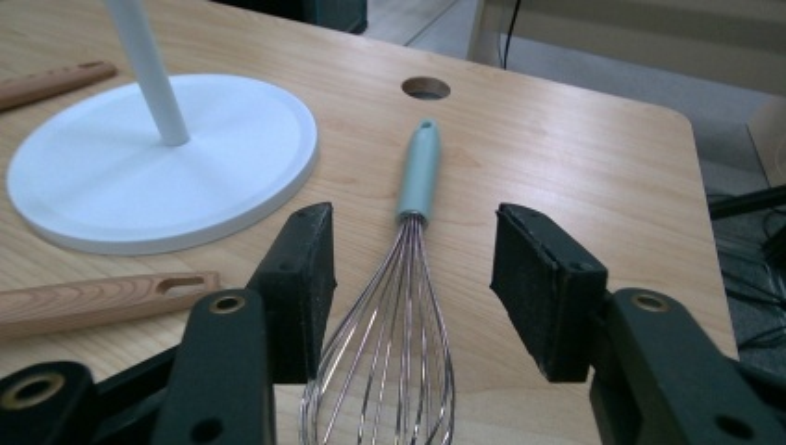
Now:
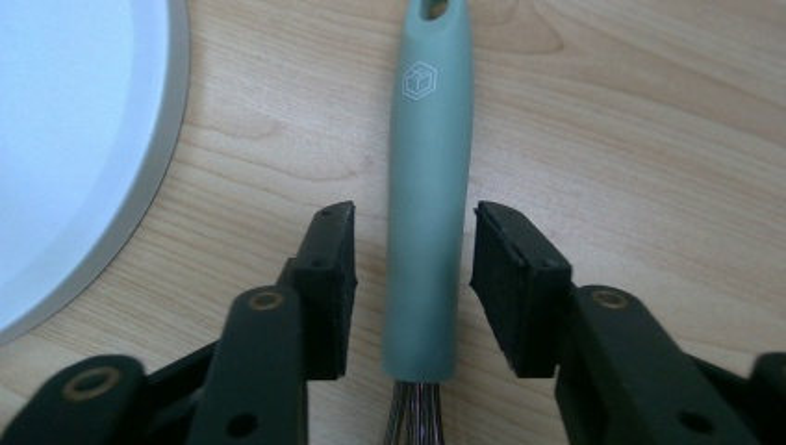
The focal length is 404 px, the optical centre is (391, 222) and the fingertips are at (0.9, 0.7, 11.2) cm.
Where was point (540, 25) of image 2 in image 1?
[468, 160]
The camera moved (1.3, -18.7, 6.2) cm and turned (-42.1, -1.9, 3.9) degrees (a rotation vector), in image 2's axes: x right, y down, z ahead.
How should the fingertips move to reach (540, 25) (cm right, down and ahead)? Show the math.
Same point in image 1: (468, 160)
Lens distortion: small
With the camera's turn undone = (468, 160) rotated by (42.1, 1.9, -3.9) degrees = (510, -288)
Disparity in y = -288 - 25 = -313 px
Pixels from centre = -288 - 222 = -510 px
Depth = (focal length * move down - pixels from centre * move ahead) / disparity = (404 * (-18.7) - (-510) * 6.2) / (-313) = (-7554.8 - (-3162)) / (-313) = -4392.8 / (-313) = 14.0 cm
Right of the camera = (x - centre x) * depth / focal length = (540 - 391) * 14.0 / 404 = 5.2 cm
Down from the camera = (y - centre y) * depth / focal length = (25 - 222) * 14.0 / 404 = -6.8 cm
Offset = (right, down, depth) - fingertips = (5.2, -6.8, 14.0) - (0.9, 0.7, 11.2) = (4.3, -7.5, 2.8) cm
If I closed now, would that point be between the fingertips? no
